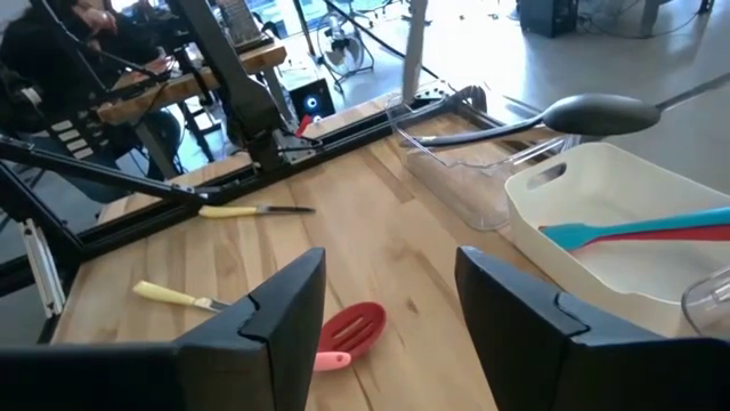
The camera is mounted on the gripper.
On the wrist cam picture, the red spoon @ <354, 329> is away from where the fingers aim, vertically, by 204 millimetres down.
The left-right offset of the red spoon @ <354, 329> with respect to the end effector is 20 millimetres left.
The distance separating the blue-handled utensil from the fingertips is 353 millimetres.
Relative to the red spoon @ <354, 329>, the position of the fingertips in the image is higher.
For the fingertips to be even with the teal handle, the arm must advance 194 millimetres.
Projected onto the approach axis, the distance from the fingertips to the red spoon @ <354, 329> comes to 220 millimetres.
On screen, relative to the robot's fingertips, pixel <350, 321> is lower.
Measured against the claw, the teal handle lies right.
